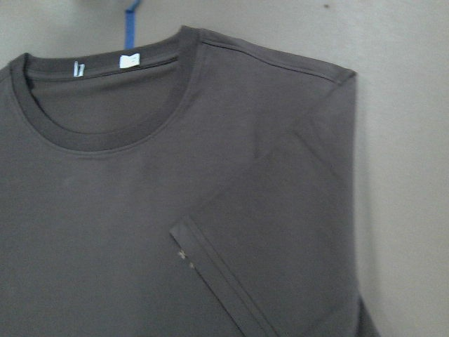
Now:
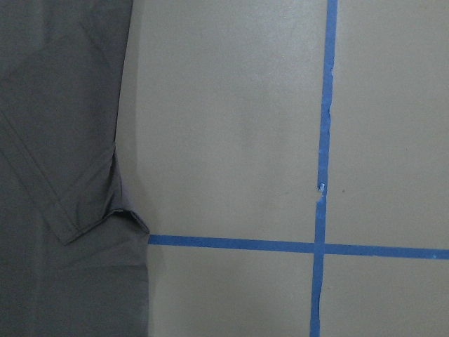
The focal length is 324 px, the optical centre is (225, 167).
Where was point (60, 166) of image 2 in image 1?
[287, 309]
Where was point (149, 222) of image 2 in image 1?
out of view
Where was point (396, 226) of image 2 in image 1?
out of view
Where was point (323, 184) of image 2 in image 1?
out of view
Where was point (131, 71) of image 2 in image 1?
[362, 184]
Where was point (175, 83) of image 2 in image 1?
[423, 196]
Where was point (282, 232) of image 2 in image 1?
out of view
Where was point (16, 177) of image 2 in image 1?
[232, 324]
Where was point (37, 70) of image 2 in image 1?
[247, 190]
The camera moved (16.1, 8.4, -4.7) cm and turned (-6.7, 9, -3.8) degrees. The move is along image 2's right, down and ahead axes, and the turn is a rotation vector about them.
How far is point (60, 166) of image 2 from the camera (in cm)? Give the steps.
Match in image 1: (287, 309)
Lens distortion: small
With the camera's turn undone = (287, 309) rotated by (6.7, -9, 3.8) degrees = (226, 266)
Parallax in x = 226 − 60 = 166 px
Pixels from centre = 226 − 225 = 1 px
Depth = (focal length × move right − pixels from centre × move ahead) / parallax = (324 × 16.1 − 1 × (-4.7)) / 166 = (5216.4 − (-4.7)) / 166 = 5221.1 / 166 = 31.5 cm
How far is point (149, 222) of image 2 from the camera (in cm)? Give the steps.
Match in image 1: out of view, so can't triangulate
Estimated depth ≈ 31.8 cm
